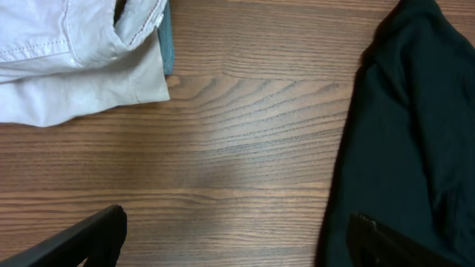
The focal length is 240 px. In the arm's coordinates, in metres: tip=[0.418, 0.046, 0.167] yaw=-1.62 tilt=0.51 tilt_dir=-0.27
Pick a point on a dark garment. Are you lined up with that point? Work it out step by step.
Dark garment: pixel (404, 178)
Where the gripper would land: (217, 170)
Gap right in the picture ≈ 0.226 m
Gap up in the picture ≈ -0.009 m
Picture right, in the arm's axes = (cos(yaw), sin(yaw)) = (cos(-1.62), sin(-1.62)) = (-0.049, -0.999)
Picture up, in the arm's axes = (-sin(yaw), cos(yaw)) = (0.999, -0.049)
Move = gap right × picture right + gap up × picture up = 0.226 × (-0.049, -0.999) + (-0.009) × (0.999, -0.049) = (-0.020, -0.225) m
Target = tip + move = (0.418, 0.046) + (-0.020, -0.225) = (0.398, -0.179) m
Length of the move = √((-0.020)² + (-0.225)²) = 0.226 m
Lined up (within 0.02 m)? 0.226 ≥ 0.02, so no
